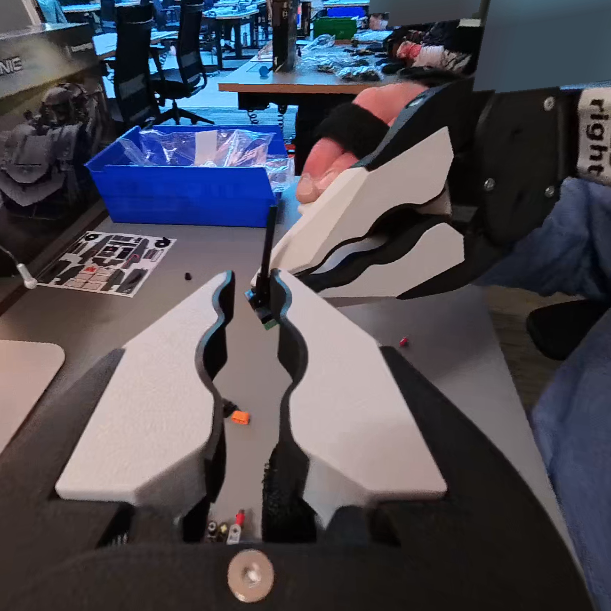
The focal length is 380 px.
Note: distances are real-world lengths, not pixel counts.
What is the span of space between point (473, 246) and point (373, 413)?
144 mm

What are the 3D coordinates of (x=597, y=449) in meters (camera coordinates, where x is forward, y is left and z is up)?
(0.292, -0.197, -0.100)

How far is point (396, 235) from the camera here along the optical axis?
18.7 cm

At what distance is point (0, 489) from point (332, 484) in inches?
2.20

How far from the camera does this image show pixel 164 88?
9.670ft

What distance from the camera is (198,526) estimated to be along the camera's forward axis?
0.26 meters

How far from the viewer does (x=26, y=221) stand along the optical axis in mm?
497

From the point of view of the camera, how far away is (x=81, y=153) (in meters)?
0.61

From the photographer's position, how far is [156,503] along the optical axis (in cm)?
6.1

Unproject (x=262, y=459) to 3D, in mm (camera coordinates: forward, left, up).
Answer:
(312, 38, -129)

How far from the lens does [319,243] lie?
0.16 meters

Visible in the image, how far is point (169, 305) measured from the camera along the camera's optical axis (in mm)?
456

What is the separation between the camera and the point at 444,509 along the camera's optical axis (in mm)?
64

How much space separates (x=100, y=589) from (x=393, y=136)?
164 mm

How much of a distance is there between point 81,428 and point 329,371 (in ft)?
0.17

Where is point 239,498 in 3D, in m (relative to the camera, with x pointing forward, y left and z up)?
(0.286, 0.053, -0.149)
